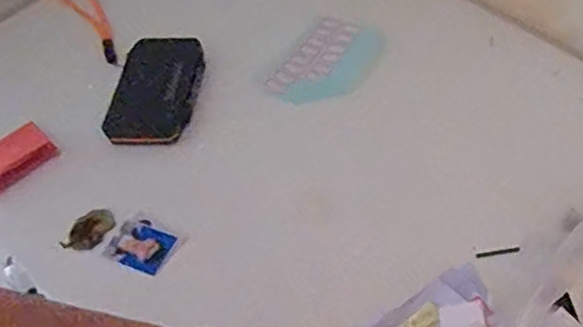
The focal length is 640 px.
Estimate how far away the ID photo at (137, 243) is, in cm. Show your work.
Endpoints: (115, 230), (168, 261)
True size ≈ 5.1 cm
Apparent size = √((168 - 115)² + (261 - 230)²) = 61 px
Depth = focal length × true size / apparent size = 640 × 5.1 / 61 = 53.5 cm
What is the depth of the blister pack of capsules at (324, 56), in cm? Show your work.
Endpoints: (364, 25), (295, 105)
True size ≈ 10.5 cm
Apparent size = √((364 - 295)² + (105 - 25)²) = 106 px
Depth = focal length × true size / apparent size = 640 × 10.5 / 106 = 63.4 cm
